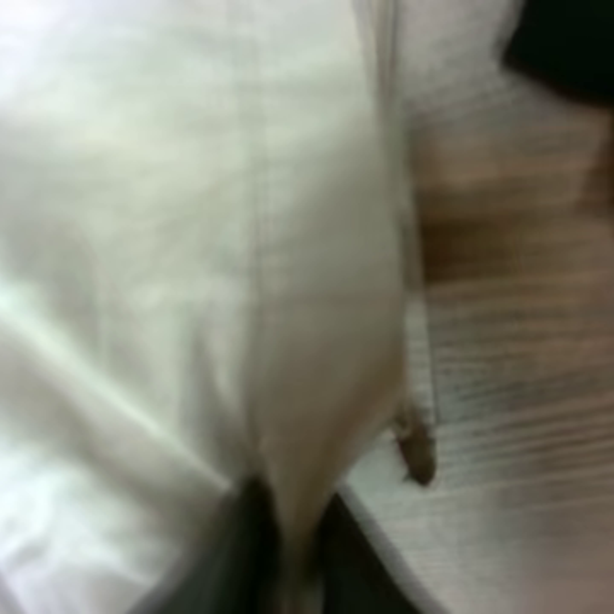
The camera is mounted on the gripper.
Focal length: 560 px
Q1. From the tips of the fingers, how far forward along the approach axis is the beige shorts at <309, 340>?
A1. 7.4 centimeters

